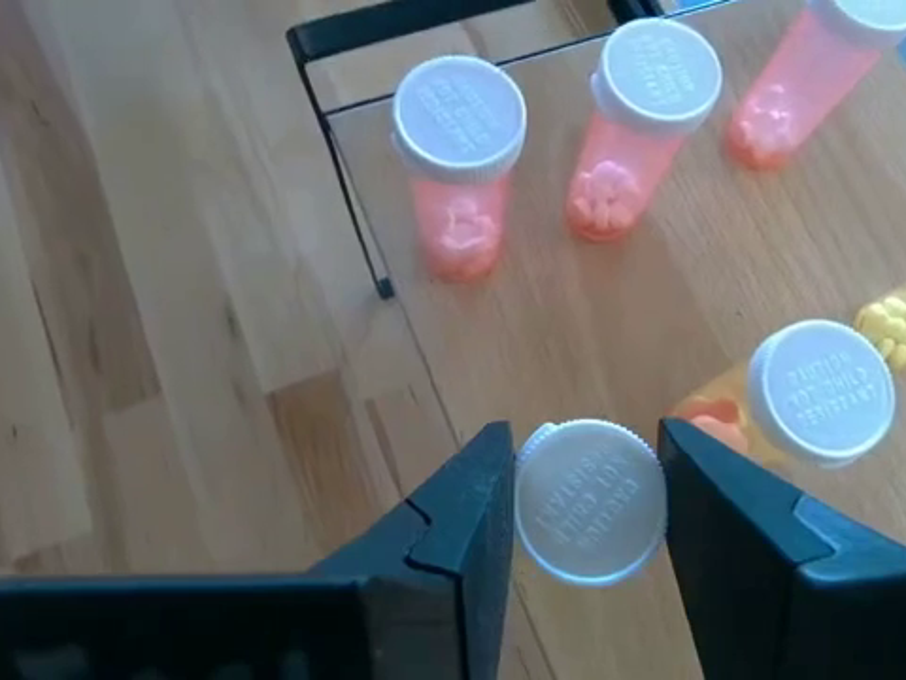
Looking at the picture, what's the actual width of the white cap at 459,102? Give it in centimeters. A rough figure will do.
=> Roughly 3 cm
